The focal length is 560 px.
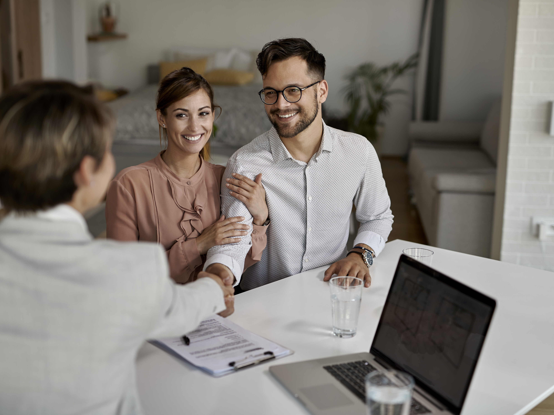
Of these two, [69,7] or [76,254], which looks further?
[69,7]

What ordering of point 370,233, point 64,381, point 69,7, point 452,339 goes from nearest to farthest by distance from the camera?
point 64,381
point 452,339
point 370,233
point 69,7

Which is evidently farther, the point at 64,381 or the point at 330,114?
the point at 330,114

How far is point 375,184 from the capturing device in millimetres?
1929

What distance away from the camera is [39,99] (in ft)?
2.33

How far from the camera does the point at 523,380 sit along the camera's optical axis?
1073 millimetres

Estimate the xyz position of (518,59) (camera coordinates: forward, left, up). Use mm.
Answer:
(2935, -1270, 781)

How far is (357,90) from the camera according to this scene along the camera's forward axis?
22.7ft

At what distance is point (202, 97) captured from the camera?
1.72 meters

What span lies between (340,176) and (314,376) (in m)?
0.95

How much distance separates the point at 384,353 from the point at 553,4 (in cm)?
253

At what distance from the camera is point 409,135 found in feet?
18.8

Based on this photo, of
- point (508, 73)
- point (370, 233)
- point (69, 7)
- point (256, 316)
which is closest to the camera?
point (256, 316)

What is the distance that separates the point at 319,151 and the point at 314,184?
11cm

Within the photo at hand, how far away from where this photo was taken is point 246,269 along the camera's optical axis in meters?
1.98

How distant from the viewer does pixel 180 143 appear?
1.71 meters

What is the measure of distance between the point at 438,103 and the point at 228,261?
5.12m

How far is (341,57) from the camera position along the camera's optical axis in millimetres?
6965

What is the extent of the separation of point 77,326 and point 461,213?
9.99 ft

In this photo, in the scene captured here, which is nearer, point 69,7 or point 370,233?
point 370,233

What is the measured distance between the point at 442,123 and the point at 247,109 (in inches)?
74.4

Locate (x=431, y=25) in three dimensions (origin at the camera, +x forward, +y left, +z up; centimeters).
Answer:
(610, -169, 199)

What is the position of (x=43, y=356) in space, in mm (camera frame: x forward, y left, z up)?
(704, 292, -186)
